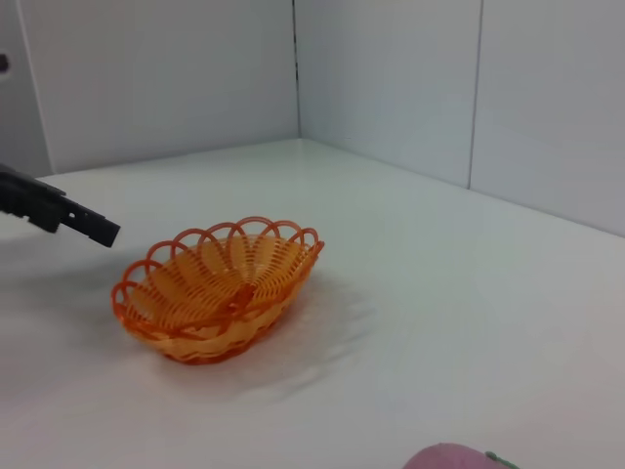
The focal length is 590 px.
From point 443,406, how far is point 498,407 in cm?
2.9

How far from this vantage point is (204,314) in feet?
1.359

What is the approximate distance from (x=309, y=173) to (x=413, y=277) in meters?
0.355

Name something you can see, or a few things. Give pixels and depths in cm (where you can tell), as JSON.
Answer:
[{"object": "basket", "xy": [215, 288], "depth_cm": 44.1}, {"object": "peach", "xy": [455, 457]}]

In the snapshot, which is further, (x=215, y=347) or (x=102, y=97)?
(x=102, y=97)

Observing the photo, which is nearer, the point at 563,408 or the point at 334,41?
the point at 563,408

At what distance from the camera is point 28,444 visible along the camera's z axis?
12.28 inches

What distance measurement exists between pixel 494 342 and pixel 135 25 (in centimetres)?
70.6

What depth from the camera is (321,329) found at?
0.410 metres

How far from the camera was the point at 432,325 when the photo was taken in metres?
0.410

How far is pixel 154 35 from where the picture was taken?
2.862 ft

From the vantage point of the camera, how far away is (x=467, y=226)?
0.590m

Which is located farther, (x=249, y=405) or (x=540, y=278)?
(x=540, y=278)

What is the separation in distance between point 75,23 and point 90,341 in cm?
57.3

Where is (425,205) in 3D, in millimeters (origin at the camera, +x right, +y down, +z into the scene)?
(119, -34, 659)

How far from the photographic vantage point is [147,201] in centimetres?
70.8

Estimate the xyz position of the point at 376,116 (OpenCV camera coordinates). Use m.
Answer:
(0.081, -0.168, 0.833)

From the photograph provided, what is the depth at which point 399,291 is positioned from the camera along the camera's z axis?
1.511ft
